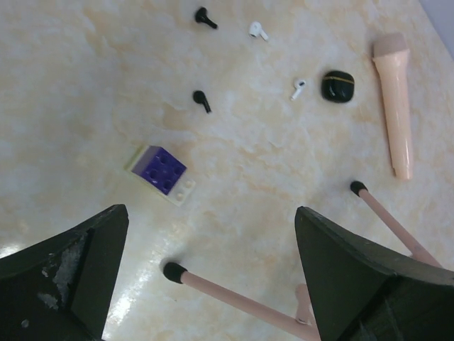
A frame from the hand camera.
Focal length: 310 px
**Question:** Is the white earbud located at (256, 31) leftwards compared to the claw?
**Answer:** no

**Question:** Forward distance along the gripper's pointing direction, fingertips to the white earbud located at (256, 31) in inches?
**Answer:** 12.0

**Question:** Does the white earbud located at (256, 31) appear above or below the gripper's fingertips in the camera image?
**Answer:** above

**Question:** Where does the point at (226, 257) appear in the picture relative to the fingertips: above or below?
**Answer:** below

